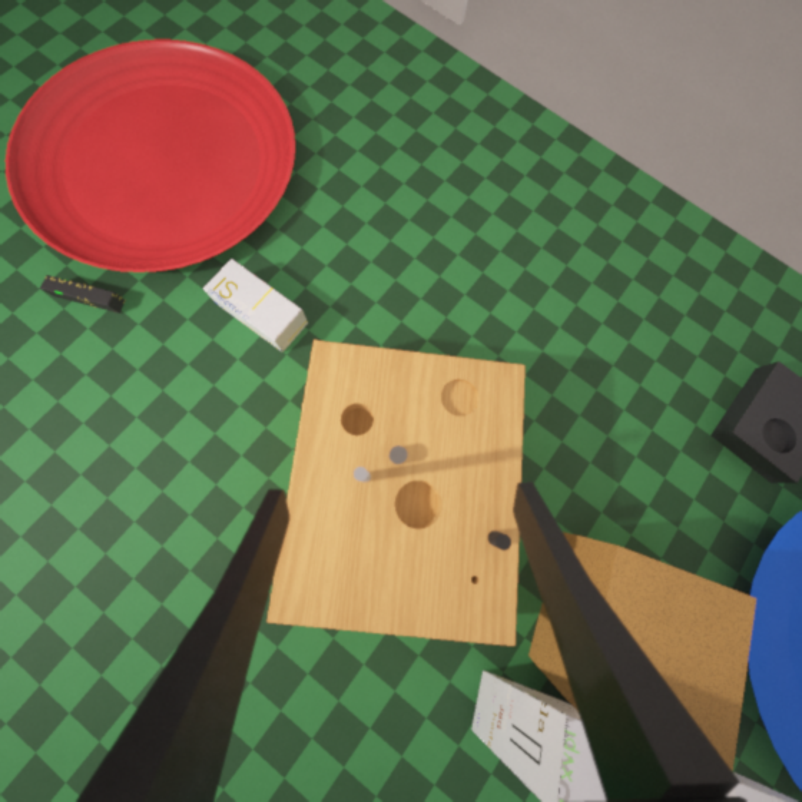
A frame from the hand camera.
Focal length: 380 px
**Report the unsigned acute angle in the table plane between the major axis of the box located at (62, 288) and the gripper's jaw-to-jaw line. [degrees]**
about 16°

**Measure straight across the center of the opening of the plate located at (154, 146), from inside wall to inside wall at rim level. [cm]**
about 22 centimetres

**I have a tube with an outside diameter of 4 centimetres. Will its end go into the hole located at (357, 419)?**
nope

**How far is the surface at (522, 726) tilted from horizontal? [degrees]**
about 90°

